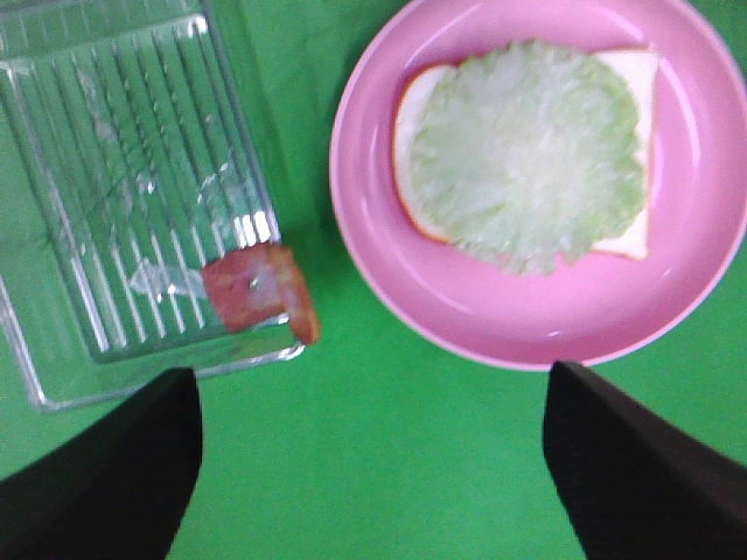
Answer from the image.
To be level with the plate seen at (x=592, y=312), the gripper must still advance 180 millimetres.
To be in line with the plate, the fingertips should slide 123 millimetres right.
